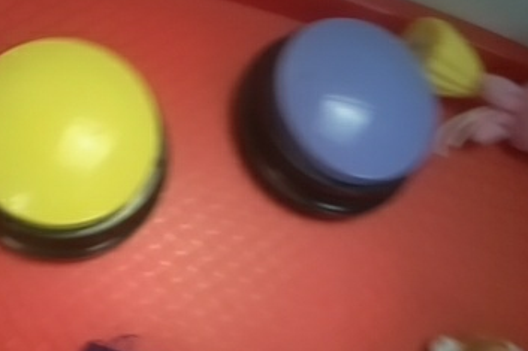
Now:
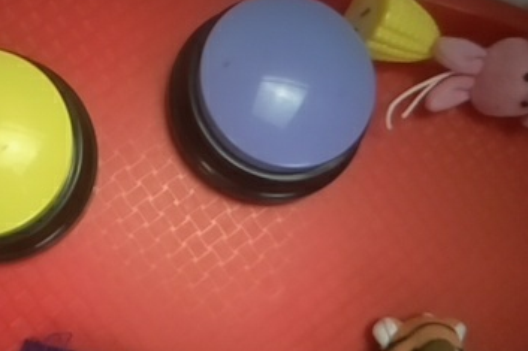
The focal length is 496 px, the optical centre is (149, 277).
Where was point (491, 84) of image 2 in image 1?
[527, 120]
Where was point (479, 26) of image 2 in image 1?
[513, 68]
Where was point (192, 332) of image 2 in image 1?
[255, 343]
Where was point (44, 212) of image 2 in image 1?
[119, 207]
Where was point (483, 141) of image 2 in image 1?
[517, 174]
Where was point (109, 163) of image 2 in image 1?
[176, 169]
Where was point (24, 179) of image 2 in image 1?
[107, 169]
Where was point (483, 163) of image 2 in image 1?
[518, 194]
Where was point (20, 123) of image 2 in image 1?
[105, 114]
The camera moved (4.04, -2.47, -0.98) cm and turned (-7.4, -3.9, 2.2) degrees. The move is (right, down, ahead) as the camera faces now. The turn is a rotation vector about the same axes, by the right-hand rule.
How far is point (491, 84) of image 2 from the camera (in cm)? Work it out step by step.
Match in image 1: (527, 120)
Lens distortion: too large to triangulate
Estimated depth ≈ 20.7 cm
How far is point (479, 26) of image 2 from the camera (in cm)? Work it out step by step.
Match in image 1: (513, 68)
Lens distortion: too large to triangulate
Estimated depth ≈ 21.2 cm
